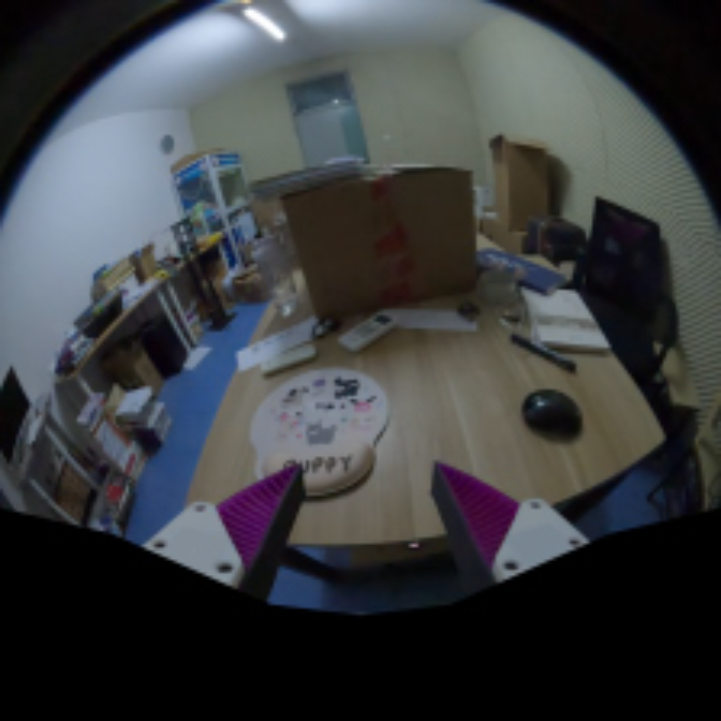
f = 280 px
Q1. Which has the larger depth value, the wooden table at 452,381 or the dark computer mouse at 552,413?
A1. The wooden table.

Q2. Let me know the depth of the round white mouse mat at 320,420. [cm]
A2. 43.4 cm.

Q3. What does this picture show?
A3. A two-fingered gripper is in front of a wooden table holding a cardboard box, a mouse, a mouse mat, papers and other items in a cluttered room.

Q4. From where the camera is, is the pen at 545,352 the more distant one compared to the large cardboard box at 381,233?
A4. No.

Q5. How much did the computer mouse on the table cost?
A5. I can't tell the mouse's price from a photo.

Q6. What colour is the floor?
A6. The floor is blue.

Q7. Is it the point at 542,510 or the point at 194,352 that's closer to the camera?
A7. The point at 542,510.

